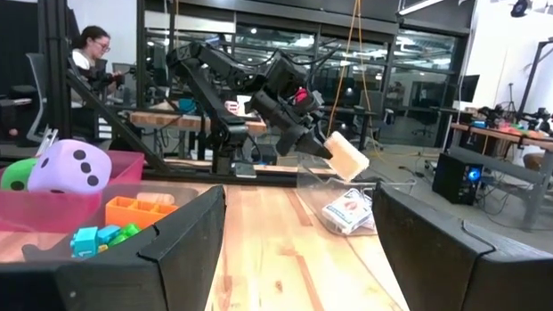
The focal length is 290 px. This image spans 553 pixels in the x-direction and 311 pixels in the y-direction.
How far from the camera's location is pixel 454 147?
11.426 ft

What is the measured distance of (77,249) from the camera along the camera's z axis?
0.332 m

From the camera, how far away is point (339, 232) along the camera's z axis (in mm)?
530

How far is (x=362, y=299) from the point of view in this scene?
14.75 inches

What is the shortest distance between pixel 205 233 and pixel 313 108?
53.0 centimetres

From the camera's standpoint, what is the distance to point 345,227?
52.3 centimetres

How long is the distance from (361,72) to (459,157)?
2.030m

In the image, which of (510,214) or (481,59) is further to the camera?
(481,59)

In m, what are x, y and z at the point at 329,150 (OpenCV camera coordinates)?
(0.108, -0.011, 0.590)

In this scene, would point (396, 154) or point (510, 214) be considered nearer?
point (510, 214)

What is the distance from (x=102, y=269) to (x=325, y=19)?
4.792 meters

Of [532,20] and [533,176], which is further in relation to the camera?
[532,20]

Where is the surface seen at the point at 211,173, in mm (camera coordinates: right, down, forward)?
(-161, 44, 726)

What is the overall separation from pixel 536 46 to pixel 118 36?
192.21 inches

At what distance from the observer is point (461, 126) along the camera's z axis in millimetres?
3343

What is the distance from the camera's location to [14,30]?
279.4 centimetres

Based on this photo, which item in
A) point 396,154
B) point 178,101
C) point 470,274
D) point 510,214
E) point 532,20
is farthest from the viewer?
point 396,154

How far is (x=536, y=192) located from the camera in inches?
98.54

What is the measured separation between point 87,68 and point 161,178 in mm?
1535

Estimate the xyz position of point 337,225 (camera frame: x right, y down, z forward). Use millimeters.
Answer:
(111, 128, 538)

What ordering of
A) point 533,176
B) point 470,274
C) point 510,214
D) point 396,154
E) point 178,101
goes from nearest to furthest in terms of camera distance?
point 470,274 → point 178,101 → point 533,176 → point 510,214 → point 396,154

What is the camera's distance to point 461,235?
67 mm

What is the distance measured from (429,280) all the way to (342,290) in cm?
35.0
